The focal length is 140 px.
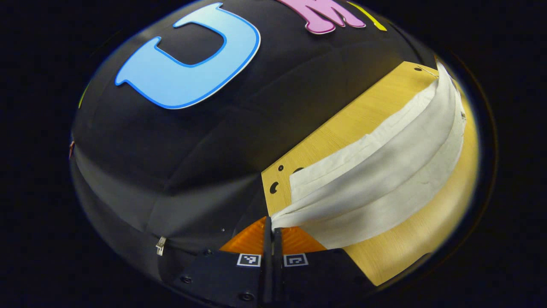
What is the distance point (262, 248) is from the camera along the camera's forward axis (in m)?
0.074

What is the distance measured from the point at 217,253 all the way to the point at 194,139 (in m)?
0.323

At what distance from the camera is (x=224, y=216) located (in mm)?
486

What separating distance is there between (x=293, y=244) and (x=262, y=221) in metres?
0.047

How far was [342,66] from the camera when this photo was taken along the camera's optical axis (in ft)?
0.904

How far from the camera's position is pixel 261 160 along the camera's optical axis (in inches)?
19.10

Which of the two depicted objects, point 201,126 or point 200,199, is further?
point 200,199

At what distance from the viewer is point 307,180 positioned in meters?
0.382

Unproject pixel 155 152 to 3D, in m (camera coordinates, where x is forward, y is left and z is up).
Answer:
(0.279, 0.328, 0.016)

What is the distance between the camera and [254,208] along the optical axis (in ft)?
1.796

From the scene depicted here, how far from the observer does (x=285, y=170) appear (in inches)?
18.96

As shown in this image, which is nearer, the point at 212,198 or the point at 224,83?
the point at 224,83

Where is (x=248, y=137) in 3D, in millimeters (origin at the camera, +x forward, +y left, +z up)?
(378, 68, 63)

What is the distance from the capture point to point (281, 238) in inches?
3.48

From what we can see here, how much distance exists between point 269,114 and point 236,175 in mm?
275

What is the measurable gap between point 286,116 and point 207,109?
0.213 metres

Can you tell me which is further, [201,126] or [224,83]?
[201,126]

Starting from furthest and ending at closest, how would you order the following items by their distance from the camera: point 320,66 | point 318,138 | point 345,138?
point 318,138
point 345,138
point 320,66

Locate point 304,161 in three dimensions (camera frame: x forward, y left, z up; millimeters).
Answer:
(446, -106, -17)

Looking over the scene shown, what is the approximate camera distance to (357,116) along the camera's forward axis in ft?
1.291

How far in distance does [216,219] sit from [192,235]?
0.138 metres

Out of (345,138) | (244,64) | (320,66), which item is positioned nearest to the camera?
(244,64)

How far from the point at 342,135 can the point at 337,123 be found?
72mm
